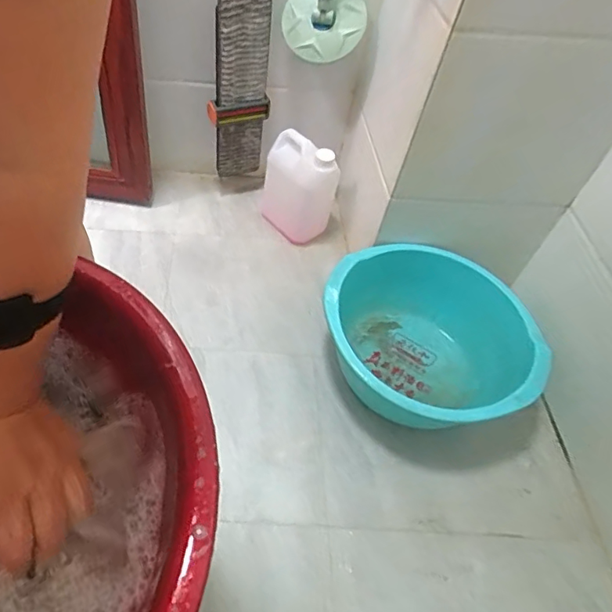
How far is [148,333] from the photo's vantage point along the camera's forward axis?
34.9cm

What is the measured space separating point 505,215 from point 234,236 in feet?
1.842

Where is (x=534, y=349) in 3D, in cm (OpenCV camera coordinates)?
(35.5, 6.2, 89.3)

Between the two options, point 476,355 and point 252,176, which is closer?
point 476,355

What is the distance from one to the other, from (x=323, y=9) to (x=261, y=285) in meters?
0.542

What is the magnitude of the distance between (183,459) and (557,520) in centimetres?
77.8

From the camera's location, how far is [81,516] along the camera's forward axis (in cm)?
34.0

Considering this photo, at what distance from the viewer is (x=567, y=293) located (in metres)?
0.943

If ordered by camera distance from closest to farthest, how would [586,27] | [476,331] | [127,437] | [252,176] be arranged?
[127,437], [586,27], [476,331], [252,176]

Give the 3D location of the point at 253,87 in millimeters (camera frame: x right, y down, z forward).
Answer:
(-110, -448, 987)

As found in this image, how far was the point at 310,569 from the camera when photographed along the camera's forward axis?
2.601ft

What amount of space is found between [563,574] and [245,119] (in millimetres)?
941

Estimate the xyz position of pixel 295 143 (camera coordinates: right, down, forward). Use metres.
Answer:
(-0.026, -0.335, 1.015)

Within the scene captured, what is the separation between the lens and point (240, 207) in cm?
119.5

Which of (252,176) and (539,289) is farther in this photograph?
(252,176)

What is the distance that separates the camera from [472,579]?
0.827 m

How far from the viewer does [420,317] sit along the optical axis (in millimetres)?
1084

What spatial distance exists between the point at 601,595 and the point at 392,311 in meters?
0.514

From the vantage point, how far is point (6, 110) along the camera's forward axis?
0.208 meters

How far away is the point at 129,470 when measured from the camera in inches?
15.08

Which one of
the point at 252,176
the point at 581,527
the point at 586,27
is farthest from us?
the point at 252,176

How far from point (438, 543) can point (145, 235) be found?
2.541 feet

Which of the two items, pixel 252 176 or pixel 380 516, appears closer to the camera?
pixel 380 516
